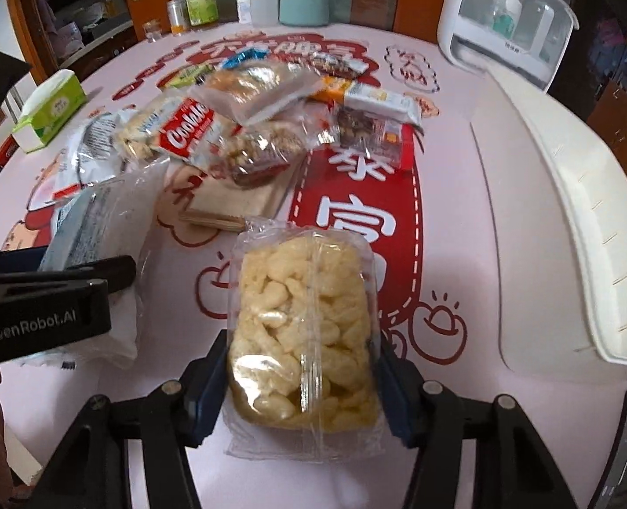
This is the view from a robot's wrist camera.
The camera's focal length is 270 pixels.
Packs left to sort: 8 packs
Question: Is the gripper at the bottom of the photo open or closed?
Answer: The gripper is open, with its two jaws apart on either side of a clear pack.

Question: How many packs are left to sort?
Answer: There are 8 packs left to sort.

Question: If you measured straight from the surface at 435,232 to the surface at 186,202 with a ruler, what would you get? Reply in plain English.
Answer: Just about 7.3 inches.

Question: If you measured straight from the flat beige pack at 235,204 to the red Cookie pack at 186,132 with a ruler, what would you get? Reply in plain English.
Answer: About 3.2 inches, straight-line.

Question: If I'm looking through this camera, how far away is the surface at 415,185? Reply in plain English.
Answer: Around 8.0 inches.

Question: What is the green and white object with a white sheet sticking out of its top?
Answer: It is a box of tissues.

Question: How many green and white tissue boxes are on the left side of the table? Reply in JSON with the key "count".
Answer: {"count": 1}

